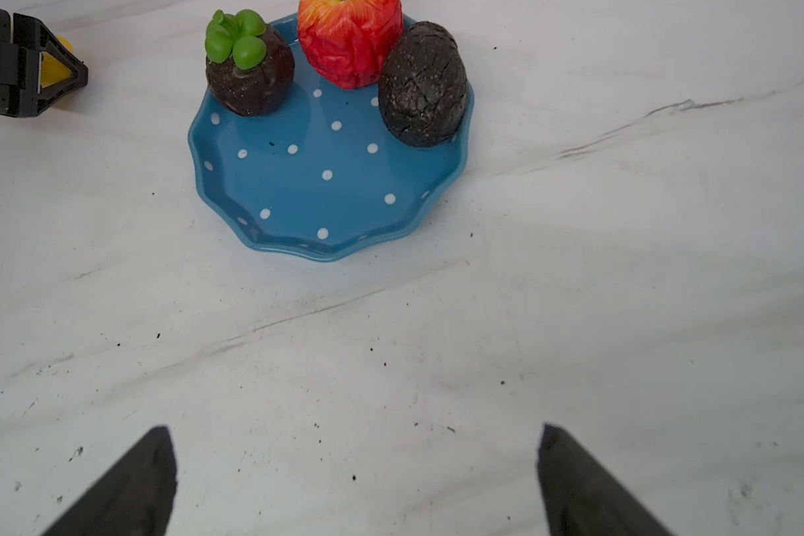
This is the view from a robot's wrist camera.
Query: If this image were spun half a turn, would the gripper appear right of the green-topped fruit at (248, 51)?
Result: No.
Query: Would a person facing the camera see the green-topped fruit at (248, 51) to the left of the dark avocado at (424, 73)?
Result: No.
